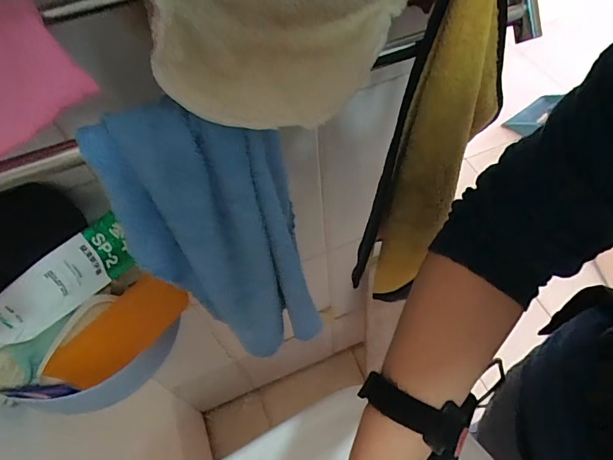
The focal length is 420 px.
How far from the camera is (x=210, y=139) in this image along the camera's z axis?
0.265 meters

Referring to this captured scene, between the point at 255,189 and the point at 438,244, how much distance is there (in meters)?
0.151

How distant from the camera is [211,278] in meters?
0.362

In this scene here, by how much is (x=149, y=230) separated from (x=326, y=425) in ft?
0.956

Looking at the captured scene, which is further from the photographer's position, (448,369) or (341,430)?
(341,430)

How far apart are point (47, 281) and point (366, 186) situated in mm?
432

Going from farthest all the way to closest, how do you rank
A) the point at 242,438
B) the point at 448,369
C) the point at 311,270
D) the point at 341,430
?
the point at 242,438, the point at 311,270, the point at 341,430, the point at 448,369

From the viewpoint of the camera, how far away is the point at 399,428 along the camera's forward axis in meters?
0.288

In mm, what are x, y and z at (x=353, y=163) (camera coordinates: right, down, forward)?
(65, -92, 584)

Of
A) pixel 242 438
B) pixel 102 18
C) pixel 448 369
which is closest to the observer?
pixel 102 18

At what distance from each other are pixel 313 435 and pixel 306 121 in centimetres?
33.9

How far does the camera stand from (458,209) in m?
0.332

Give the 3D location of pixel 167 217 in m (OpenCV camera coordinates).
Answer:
(-0.098, -0.008, 0.296)

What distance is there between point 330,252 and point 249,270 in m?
0.392

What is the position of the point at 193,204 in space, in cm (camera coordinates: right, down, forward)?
(-8.0, -1.8, 29.6)

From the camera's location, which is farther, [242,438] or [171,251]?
[242,438]

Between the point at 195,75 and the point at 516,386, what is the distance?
0.479 meters

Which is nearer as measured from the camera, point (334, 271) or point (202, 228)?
point (202, 228)

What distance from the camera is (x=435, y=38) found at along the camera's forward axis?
0.931ft

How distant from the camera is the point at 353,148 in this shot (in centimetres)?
55.0

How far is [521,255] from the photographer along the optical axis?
286mm

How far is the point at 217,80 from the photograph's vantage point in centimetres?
26.1

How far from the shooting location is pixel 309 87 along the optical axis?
0.913 ft
